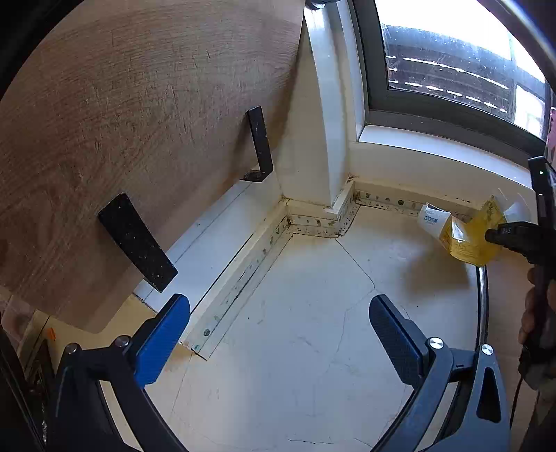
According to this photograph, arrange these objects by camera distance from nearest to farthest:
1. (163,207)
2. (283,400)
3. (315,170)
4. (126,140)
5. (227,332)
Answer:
(126,140) < (163,207) < (283,400) < (227,332) < (315,170)

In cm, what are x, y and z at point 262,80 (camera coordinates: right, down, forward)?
(-1.2, -13.9, 15.5)

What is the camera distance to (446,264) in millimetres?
246

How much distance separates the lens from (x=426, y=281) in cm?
24.0

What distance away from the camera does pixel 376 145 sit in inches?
12.20

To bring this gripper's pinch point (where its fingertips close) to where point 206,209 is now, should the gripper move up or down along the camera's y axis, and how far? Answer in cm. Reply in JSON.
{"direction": "up", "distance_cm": 5.9}

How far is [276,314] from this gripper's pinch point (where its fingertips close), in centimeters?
14.7

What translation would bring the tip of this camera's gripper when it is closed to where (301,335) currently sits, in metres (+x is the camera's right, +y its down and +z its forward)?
(0.030, 0.083, 0.104)

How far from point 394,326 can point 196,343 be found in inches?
9.35

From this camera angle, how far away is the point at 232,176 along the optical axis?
0.21 m

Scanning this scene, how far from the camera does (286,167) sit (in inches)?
12.34

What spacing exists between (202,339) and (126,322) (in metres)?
0.17

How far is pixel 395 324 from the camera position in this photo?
0.08 m

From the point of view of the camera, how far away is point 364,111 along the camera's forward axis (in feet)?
1.16

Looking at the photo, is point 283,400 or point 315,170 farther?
point 315,170

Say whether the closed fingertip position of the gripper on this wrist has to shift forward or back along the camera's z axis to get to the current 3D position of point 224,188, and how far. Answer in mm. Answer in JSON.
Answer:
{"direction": "forward", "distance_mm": 74}

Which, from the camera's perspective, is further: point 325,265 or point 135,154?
point 325,265

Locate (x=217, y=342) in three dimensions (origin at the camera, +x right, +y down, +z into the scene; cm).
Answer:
(-7.6, 13.7, 24.4)

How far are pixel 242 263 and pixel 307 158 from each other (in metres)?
0.17

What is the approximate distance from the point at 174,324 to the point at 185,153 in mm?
108

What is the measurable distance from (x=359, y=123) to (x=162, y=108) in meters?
0.35

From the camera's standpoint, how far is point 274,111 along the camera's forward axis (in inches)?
8.11

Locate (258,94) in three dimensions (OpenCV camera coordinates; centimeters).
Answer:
(-1.6, -12.7, 16.3)

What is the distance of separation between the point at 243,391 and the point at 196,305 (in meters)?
0.12

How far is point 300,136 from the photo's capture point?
0.861 feet

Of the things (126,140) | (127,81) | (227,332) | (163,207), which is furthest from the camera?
(227,332)

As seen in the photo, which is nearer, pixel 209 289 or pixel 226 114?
pixel 226 114
